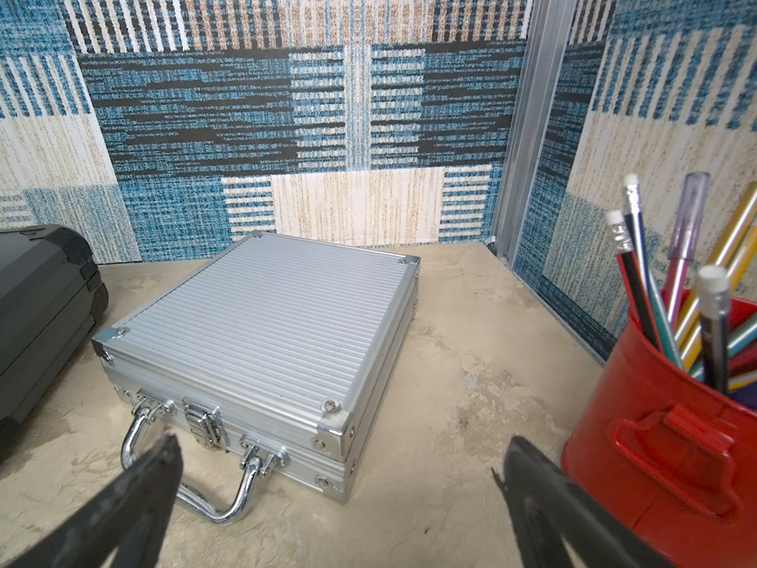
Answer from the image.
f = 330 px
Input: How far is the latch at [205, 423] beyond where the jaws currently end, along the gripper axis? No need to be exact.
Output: 9cm.
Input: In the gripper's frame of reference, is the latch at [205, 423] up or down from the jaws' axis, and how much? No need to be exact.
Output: 10cm down.
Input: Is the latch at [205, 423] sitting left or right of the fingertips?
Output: Left.
